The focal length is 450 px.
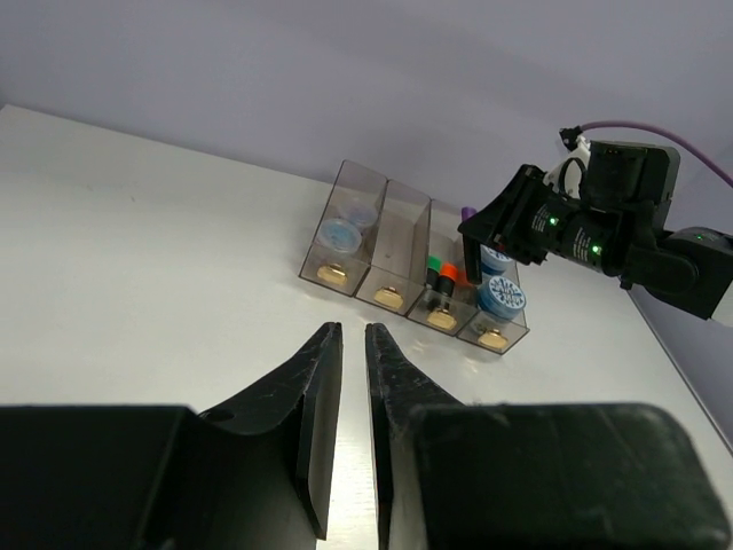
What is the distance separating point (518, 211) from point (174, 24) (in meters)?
0.48

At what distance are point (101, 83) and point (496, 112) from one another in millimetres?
577

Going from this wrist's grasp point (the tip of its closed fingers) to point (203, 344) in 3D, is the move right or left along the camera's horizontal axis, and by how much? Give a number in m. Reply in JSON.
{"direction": "left", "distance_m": 0.172}

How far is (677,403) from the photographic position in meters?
0.73

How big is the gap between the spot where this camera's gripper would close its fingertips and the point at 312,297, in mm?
438

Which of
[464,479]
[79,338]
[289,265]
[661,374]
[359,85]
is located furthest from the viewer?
[661,374]

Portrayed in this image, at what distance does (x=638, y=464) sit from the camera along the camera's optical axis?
31 mm

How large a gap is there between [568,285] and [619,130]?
0.936ft

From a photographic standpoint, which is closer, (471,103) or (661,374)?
(471,103)

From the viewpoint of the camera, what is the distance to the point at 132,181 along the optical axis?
59.1 cm

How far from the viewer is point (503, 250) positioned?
20.03 inches

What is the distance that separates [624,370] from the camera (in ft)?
2.41

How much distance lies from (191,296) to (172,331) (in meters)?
0.05

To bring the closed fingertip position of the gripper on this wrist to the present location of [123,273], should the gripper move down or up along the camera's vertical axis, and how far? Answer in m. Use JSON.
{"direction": "up", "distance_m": 0.026}

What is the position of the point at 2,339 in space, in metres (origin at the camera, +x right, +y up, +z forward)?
(-0.334, -0.053, 0.404)

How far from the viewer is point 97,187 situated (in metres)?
0.56

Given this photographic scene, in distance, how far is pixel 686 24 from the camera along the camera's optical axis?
0.65 meters

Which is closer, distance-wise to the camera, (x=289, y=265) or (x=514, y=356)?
(x=289, y=265)

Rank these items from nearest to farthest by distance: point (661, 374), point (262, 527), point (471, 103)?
point (262, 527) → point (471, 103) → point (661, 374)

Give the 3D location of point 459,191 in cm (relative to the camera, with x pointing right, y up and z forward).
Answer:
(16.6, 16.5, 82.4)

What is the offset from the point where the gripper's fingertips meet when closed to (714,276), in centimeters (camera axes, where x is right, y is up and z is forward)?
(27.3, 2.0, 19.4)

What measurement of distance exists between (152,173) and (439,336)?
457mm

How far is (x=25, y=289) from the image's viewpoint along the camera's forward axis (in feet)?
1.45

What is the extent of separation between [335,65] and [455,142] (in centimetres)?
23.6

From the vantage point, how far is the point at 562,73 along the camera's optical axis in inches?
26.68

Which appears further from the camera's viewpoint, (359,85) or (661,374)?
(661,374)

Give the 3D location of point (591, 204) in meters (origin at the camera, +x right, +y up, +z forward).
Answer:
(0.203, 0.071, 0.408)
